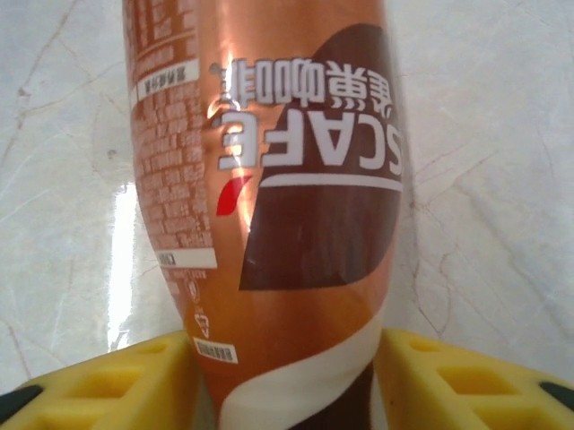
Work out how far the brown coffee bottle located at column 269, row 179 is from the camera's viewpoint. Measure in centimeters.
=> The brown coffee bottle located at column 269, row 179 sits about 6.2 centimeters away.
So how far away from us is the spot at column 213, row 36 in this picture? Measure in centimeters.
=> Depth: 6.2 centimeters.
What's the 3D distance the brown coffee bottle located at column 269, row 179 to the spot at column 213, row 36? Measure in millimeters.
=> roughly 27 millimeters
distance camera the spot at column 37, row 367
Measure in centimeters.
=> 9.7 centimeters or so.
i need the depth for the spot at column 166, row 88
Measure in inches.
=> Around 2.6 inches.
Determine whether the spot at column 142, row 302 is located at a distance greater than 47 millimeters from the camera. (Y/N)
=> Y
